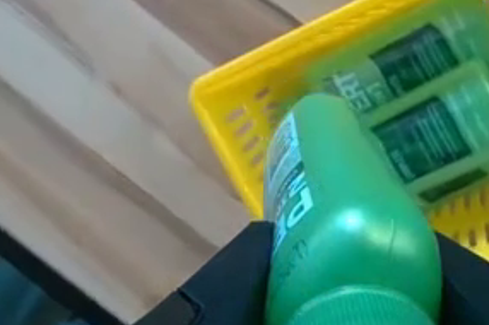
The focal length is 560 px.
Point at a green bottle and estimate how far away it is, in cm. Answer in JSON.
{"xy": [347, 262], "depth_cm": 7.4}
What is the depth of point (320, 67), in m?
0.214
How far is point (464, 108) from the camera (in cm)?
19.9
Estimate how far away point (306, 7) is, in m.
0.252
